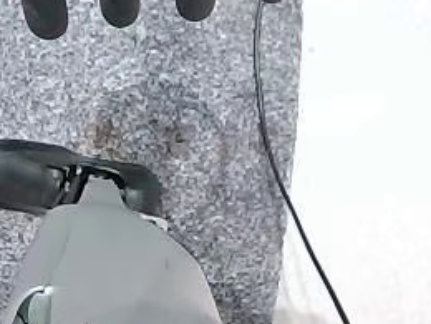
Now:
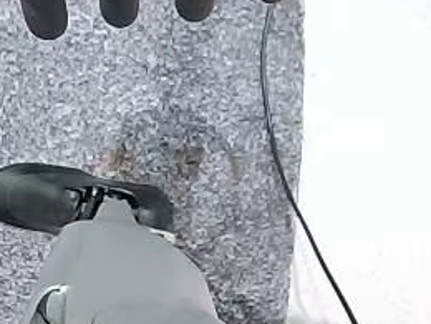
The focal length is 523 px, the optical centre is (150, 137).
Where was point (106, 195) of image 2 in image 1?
[92, 174]
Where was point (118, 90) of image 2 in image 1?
[105, 63]
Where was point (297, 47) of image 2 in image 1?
[295, 20]
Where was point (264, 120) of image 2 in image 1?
[258, 97]
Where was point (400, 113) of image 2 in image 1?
[399, 92]
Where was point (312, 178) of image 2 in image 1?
[306, 158]
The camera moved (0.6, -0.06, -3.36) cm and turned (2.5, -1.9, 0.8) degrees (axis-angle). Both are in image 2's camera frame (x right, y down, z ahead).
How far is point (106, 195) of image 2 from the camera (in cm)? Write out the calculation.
Match in image 1: (92, 174)
Lens distortion: small
Without the rotation = (92, 174) rotated by (-2.5, 1.9, -0.8) degrees = (110, 198)
Disparity in x = 110 - 106 = 4 px, too small to triangulate
Depth by eye ≈ 56.1 cm
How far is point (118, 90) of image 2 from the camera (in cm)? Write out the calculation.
Match in image 1: (105, 63)
Lens distortion: small
Without the rotation = (105, 63) rotated by (-2.5, 1.9, -0.8) degrees = (122, 87)
Disparity in x = 122 - 118 = 4 px, too small to triangulate
Depth by eye ≈ 59.9 cm
